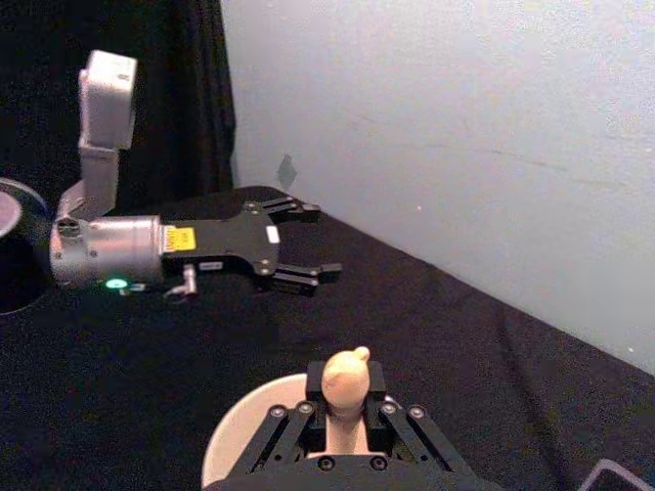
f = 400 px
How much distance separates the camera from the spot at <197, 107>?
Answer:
87.4 centimeters
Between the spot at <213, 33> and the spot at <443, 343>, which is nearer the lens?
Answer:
the spot at <443, 343>
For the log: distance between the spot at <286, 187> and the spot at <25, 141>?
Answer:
50.7 centimeters
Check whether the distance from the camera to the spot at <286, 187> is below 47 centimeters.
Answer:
no
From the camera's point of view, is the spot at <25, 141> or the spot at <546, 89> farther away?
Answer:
the spot at <25, 141>
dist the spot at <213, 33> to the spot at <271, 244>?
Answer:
68.5 centimeters
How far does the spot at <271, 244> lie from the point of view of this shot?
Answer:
34.8 centimeters
